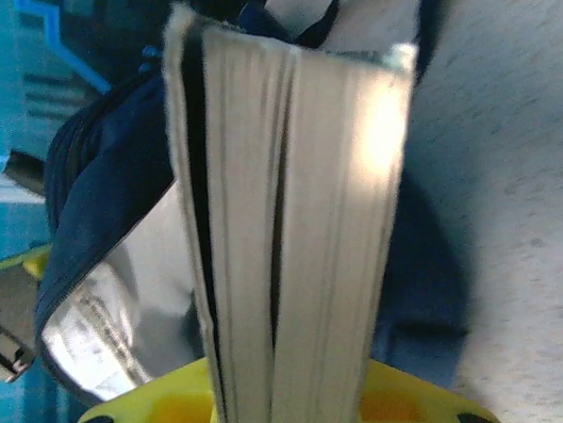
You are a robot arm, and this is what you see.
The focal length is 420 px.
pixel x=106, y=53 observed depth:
61.1 centimeters.
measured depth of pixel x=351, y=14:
36.4 centimeters.
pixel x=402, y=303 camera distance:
23.7 centimeters.
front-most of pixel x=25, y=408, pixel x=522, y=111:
Pixel x=522, y=111.
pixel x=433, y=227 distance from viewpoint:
27.9 centimeters.
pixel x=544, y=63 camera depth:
21.8 centimeters.
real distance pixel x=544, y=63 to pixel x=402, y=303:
14.8 centimeters.
